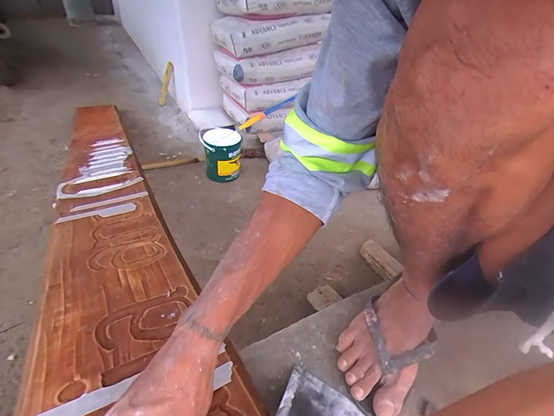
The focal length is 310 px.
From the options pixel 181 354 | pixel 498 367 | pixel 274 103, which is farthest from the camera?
pixel 274 103

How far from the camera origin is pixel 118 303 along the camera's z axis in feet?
1.52

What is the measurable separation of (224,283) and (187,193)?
1.14 metres

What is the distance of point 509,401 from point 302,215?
0.21 m

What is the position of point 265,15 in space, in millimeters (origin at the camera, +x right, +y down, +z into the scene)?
(-53, -900, 1437)

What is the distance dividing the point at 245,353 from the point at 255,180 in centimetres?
114.4

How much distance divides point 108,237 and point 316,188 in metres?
0.50

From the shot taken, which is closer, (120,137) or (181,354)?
(181,354)

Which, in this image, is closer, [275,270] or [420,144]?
[420,144]

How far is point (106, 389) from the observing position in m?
0.34

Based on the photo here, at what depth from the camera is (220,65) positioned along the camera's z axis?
164.3 cm

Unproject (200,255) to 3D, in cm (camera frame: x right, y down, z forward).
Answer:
(-28.2, 17.5, 112.7)

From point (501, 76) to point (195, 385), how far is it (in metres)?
0.29

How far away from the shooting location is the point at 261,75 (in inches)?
60.55

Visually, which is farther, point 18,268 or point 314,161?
point 18,268

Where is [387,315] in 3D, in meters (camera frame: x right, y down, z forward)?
(0.150, 0.146, 0.417)

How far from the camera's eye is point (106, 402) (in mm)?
333

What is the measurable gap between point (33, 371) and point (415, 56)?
0.49m

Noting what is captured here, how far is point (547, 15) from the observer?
0.387ft

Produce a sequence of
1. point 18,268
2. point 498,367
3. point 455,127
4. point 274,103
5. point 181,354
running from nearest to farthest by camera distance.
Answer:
1. point 455,127
2. point 181,354
3. point 498,367
4. point 18,268
5. point 274,103

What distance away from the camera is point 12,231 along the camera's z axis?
108.9cm

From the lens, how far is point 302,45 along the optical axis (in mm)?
1571

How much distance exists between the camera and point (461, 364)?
1.388 feet
